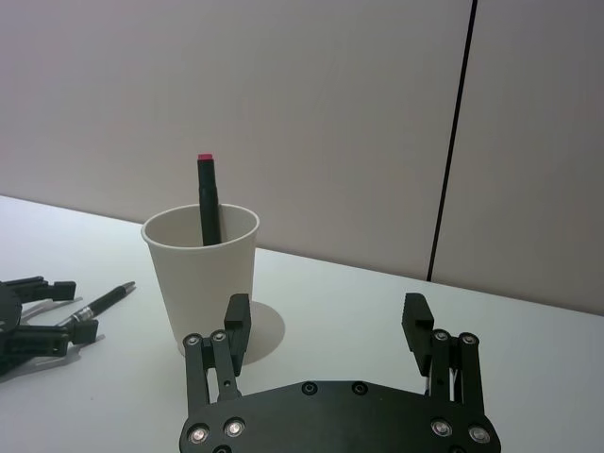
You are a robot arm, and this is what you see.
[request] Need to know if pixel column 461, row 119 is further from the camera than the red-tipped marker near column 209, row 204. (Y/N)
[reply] Y.
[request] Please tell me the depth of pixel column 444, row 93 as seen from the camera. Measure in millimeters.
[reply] 355 millimeters.
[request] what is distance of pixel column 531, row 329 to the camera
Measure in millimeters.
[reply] 353 millimeters.
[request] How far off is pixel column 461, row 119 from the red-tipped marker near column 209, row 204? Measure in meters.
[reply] 0.251 meters.
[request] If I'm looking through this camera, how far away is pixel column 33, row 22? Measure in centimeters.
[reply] 49.6 centimeters.
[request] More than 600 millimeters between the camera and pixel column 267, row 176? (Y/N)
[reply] N.
